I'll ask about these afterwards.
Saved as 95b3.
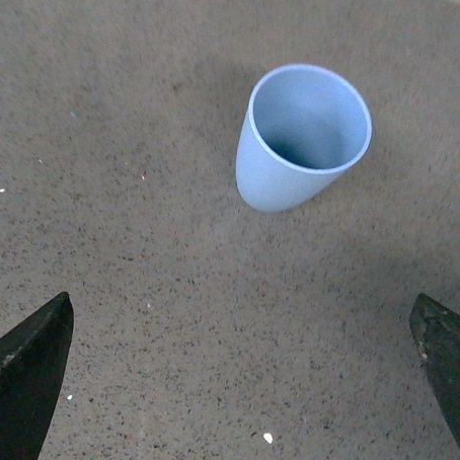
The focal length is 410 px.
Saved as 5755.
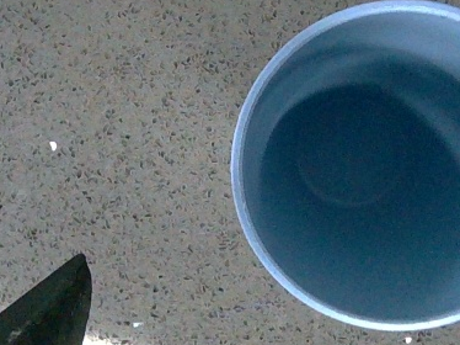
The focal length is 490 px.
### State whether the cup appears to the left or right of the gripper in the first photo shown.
right

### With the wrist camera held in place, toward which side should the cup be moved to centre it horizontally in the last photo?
left

